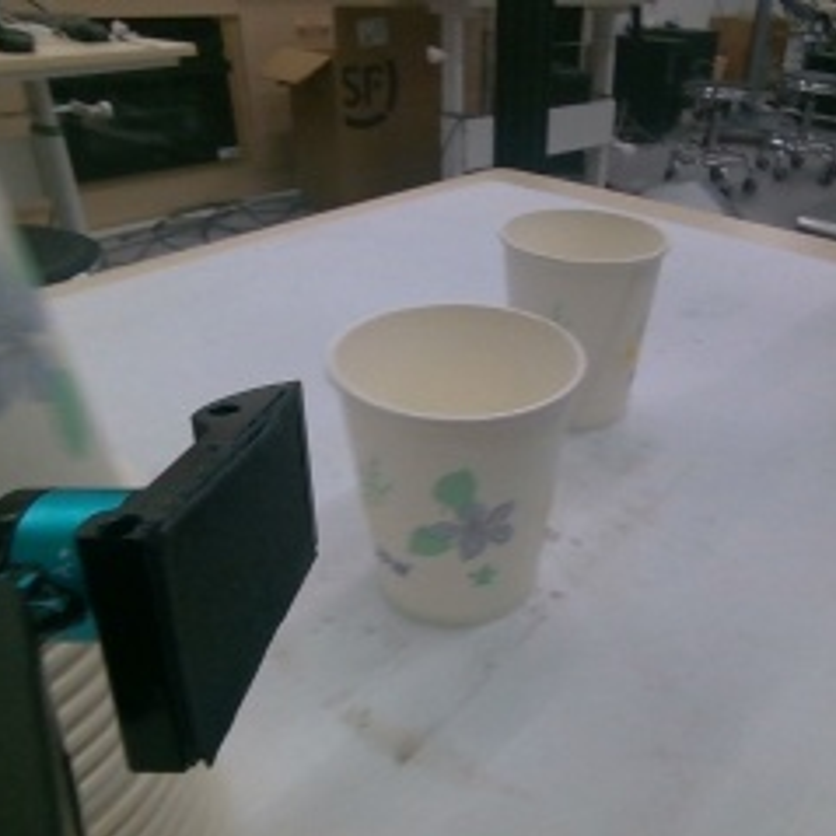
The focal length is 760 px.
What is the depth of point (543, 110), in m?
1.459
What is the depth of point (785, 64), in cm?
424.5
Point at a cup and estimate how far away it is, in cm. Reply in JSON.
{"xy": [452, 376], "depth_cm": 24.5}
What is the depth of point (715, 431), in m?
0.340
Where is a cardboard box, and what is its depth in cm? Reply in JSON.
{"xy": [362, 82], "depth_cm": 243.7}
